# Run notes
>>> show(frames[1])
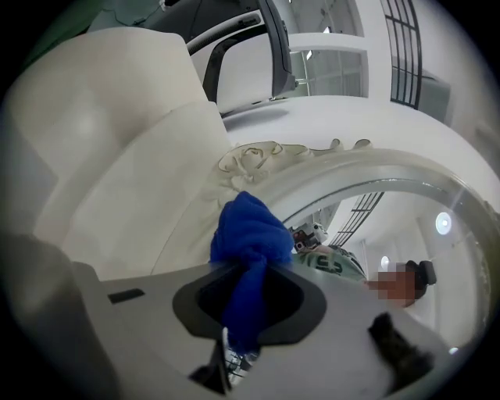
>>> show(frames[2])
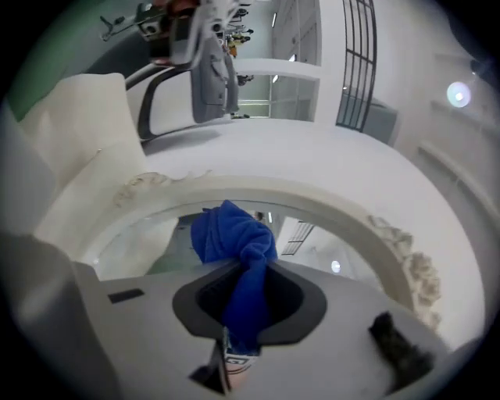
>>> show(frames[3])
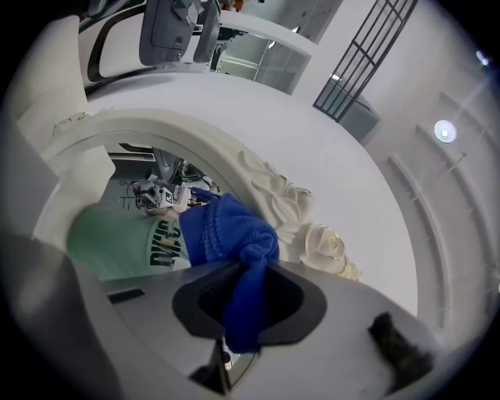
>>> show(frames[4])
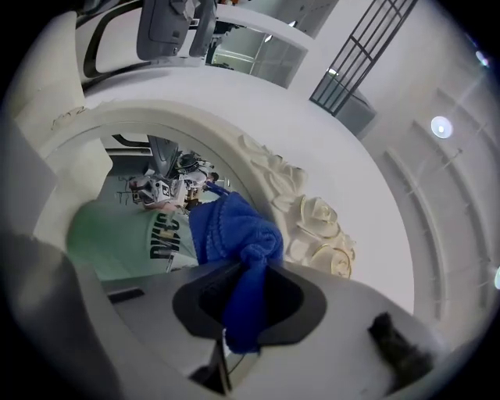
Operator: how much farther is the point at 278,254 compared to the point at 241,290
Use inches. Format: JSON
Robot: {"result_in": 0.8}
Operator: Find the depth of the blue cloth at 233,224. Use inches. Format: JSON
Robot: {"result_in": 4.3}
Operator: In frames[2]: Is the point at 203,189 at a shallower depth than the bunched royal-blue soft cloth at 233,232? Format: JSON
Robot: {"result": false}
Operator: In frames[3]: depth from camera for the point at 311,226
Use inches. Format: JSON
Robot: {"result_in": 4.6}
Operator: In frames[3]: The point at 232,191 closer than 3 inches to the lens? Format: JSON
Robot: {"result": false}
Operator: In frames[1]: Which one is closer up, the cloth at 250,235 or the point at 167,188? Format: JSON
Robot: {"result": "cloth at 250,235"}
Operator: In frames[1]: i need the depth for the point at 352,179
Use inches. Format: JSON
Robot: {"result_in": 5.6}
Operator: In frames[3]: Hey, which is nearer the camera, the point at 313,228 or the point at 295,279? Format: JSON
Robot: {"result": "point at 295,279"}
